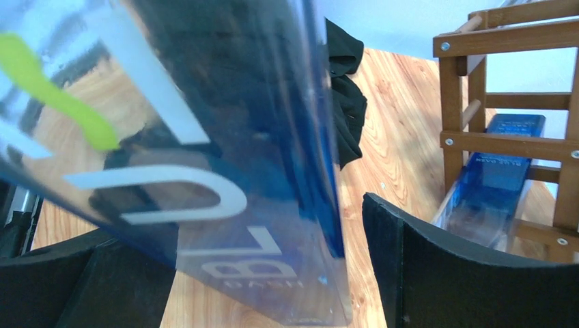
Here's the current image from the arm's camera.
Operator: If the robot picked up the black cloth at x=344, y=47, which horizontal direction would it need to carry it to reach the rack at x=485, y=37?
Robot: Right.
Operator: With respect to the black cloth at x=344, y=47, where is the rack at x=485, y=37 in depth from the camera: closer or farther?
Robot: Closer.
